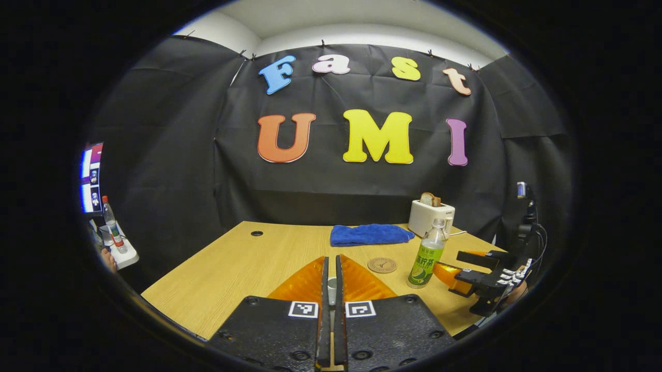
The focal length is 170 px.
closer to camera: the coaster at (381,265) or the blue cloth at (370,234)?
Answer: The coaster
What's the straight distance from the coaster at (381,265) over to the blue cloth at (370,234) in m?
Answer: 0.188 meters
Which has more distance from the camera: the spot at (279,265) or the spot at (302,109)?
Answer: The spot at (302,109)
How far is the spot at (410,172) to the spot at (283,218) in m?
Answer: 0.659 meters
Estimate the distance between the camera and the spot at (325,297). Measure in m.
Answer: 0.067 meters
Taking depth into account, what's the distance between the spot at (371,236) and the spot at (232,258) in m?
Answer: 0.481 meters
